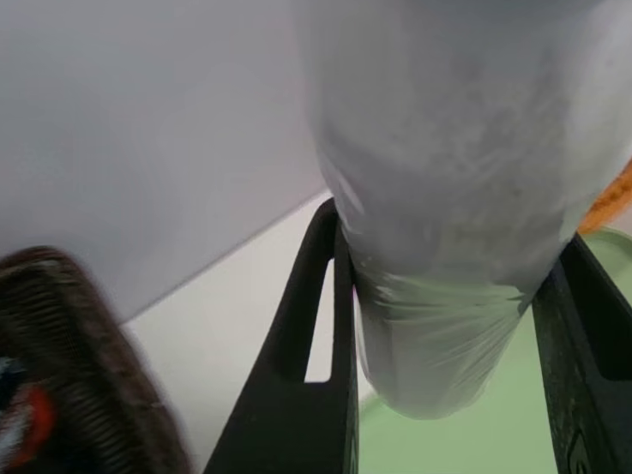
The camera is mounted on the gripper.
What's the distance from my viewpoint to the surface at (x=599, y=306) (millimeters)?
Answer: 102 mm
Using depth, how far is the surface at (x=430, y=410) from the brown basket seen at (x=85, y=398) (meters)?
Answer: 0.287 m
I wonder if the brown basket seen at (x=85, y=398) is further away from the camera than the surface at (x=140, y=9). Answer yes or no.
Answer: Yes
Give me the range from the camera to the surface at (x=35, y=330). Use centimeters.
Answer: 35.7 cm
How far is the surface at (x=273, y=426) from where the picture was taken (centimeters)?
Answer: 8.6 cm
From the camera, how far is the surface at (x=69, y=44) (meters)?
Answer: 0.287 m
